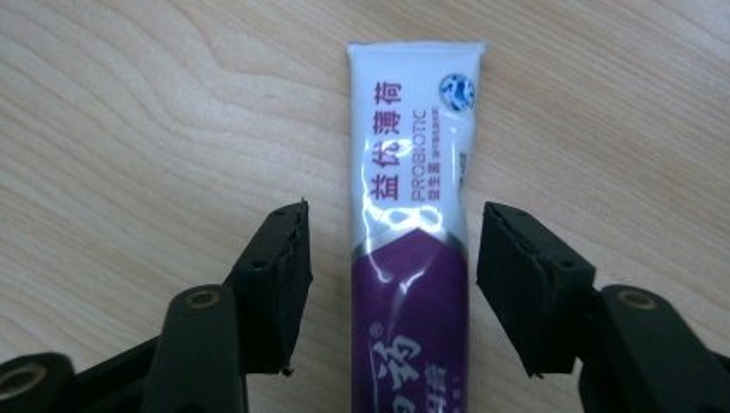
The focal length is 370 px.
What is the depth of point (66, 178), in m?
0.129
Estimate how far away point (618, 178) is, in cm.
12.8
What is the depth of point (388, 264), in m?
0.105
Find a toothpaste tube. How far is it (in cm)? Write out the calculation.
Location: (414, 78)
Endpoints: (353, 227), (465, 227)
Size in the image = 465 - 353 = 112 px
Actual size: about 3.3 cm
Distance = focal length * actual size / size in the image = 370 * 3.3 / 112 = 10.9 cm
